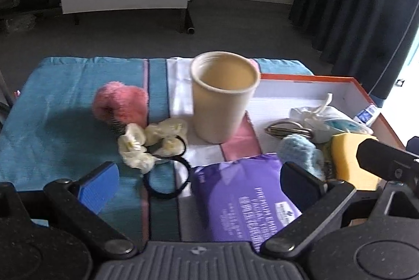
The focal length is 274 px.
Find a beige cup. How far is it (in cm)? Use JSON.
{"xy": [223, 94], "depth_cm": 30.8}
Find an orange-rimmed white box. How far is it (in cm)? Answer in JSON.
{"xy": [318, 80], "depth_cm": 45.6}
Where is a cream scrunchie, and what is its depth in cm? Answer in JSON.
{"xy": [152, 142], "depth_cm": 34.2}
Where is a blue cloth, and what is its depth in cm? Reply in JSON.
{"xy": [66, 109], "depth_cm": 40.5}
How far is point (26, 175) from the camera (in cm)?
30.3
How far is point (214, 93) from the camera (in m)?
0.31
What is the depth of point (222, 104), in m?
0.32
